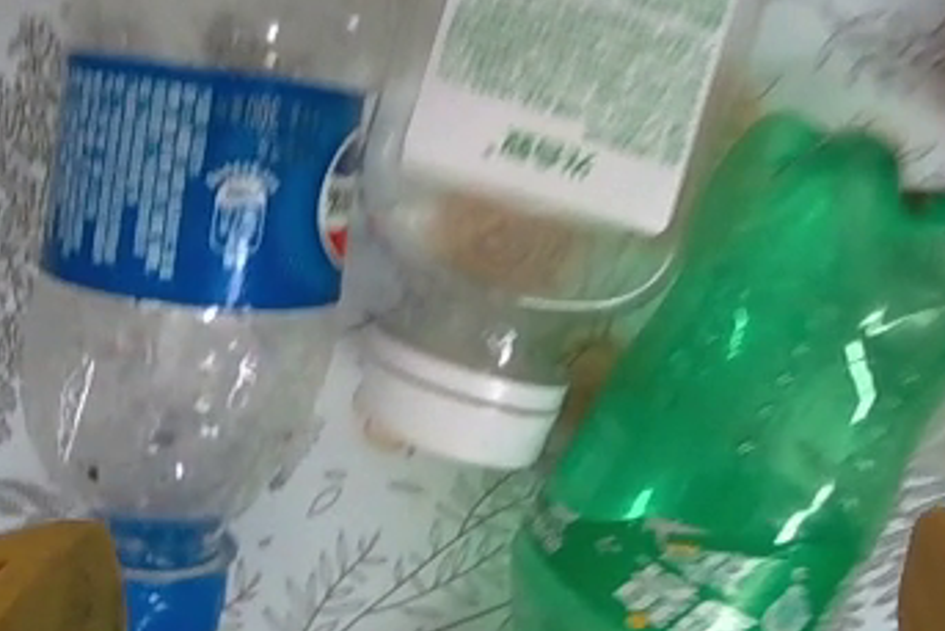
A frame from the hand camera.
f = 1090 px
### lateral offset of the blue-label bottle at [196, 249] from the gripper fingers? I need it in cm.
left 5.4 centimetres

### Could you work out the full three-part move from my fingertips to the white-label bottle at [585, 28]? I need it in cm.
right 1.5 centimetres, then up 0.7 centimetres, then forward 12.7 centimetres

### For the next grasp on the green bottle at [764, 469], shift left or shift right?
right

